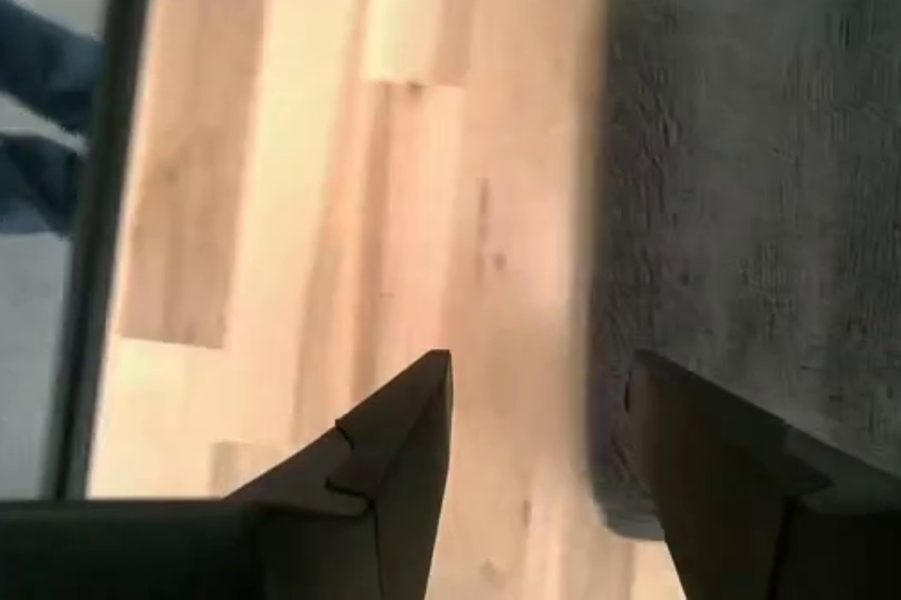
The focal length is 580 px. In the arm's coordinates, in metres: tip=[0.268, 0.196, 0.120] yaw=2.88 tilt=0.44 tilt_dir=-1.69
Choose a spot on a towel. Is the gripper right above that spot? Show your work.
Towel: at (833, 206)
Going straight down, the gripper lands at: (535, 350)
Gap right in the picture ≈ 0.120 m
Gap up in the picture ≈ 0.059 m
Picture right, in the arm's axes = (cos(yaw), sin(yaw)) = (cos(2.88), sin(2.88)) = (-0.966, 0.259)
Picture up, in the arm's axes = (-sin(yaw), cos(yaw)) = (-0.259, -0.966)
Move = gap right * picture right + gap up * picture up = 0.120 * (-0.966, 0.259) + 0.059 * (-0.259, -0.966) = (-0.131, -0.026) m
Goal = tip + move = (0.268, 0.196) + (-0.131, -0.026) = (0.137, 0.170) m
Length of the move = sqrt((-0.131)^2 + (-0.026)^2) = 0.134 m
Lined up (within 0.02 m)? 0.134 >= 0.02, so no
